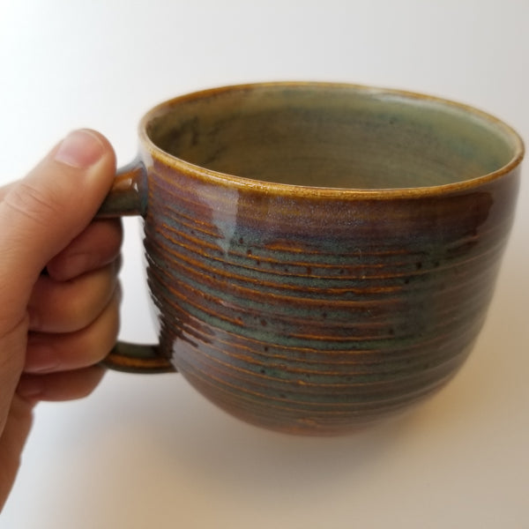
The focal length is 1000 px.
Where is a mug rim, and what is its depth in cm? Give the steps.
Position in the image: (329, 189)
Edges: (141, 137), (522, 155)
Size in the image = √((522 − 141)² + (155 − 137)²) = 381 px
True size ≈ 10.6 cm
Distance from the camera = focal length × true size / size in the image = 1000 × 10.6 / 381 = 27.8 cm
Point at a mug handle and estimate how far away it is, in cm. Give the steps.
Position in the image: (129, 206)
Edges: (125, 166), (137, 372)
Size in the image = √((137 − 125)² + (372 − 166)²) = 206 px
True size ≈ 6.5 cm
Distance from the camera = focal length × true size / size in the image = 1000 × 6.5 / 206 = 31.6 cm
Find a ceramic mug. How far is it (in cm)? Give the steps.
Position in the image: (318, 245)
Edges: (149, 277), (512, 213)
Size in the image = √((512 − 149)² + (277 − 213)²) = 369 px
True size ≈ 10.8 cm
Distance from the camera = focal length × true size / size in the image = 1000 × 10.8 / 369 = 29.3 cm
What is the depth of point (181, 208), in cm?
28.5
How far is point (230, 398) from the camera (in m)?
0.310
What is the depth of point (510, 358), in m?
0.408
